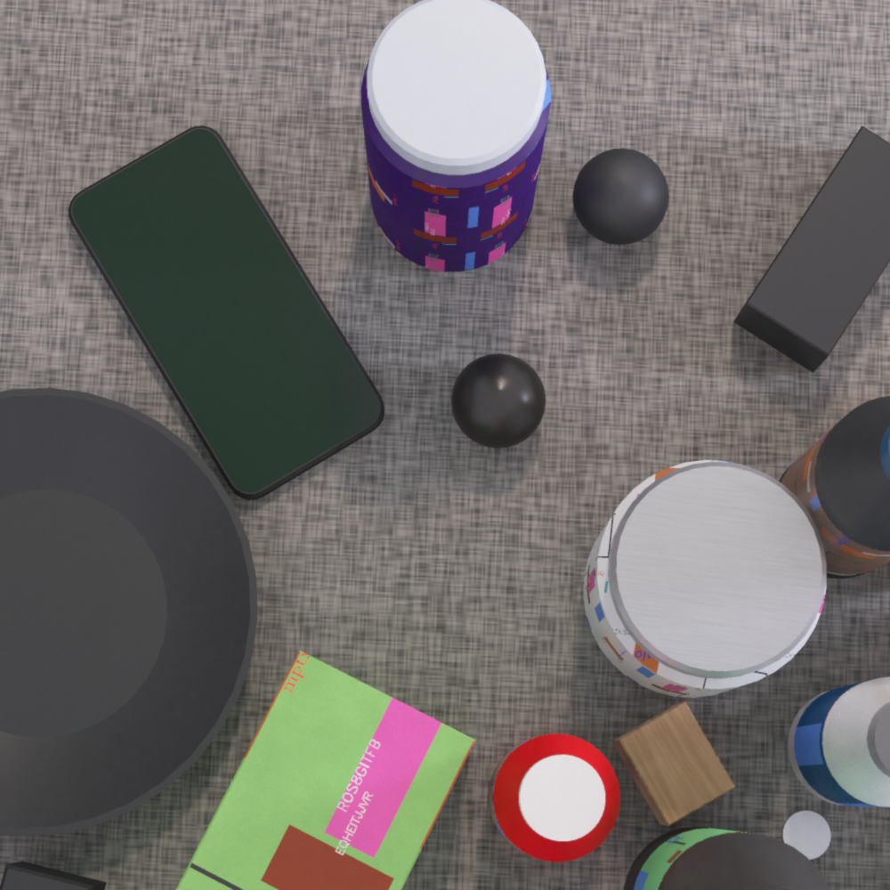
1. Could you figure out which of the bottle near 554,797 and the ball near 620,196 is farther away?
The ball.
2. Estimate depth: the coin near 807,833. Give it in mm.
~837 millimetres.
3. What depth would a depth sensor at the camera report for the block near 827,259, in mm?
~841 millimetres.
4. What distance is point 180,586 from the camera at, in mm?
~846 millimetres.
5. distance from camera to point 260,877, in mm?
~768 millimetres.
